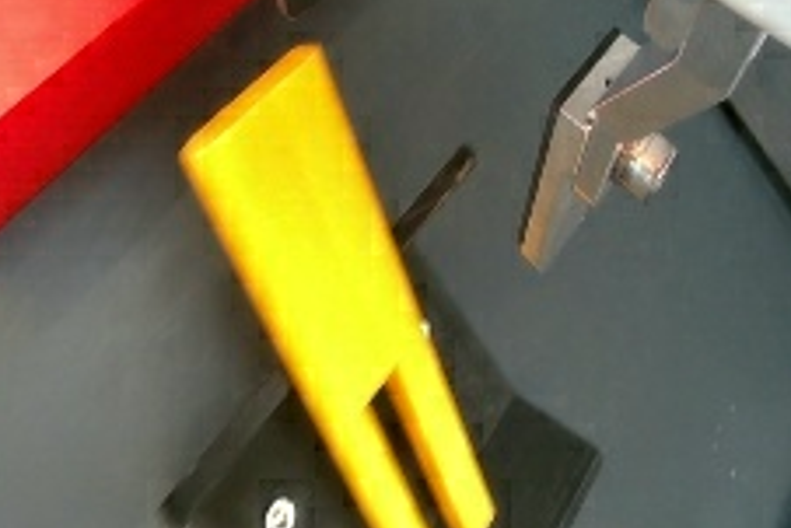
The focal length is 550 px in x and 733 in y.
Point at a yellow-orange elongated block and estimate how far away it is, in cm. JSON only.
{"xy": [281, 180], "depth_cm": 13.7}
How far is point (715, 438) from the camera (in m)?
0.275
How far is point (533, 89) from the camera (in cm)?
29.3
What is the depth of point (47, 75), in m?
0.169
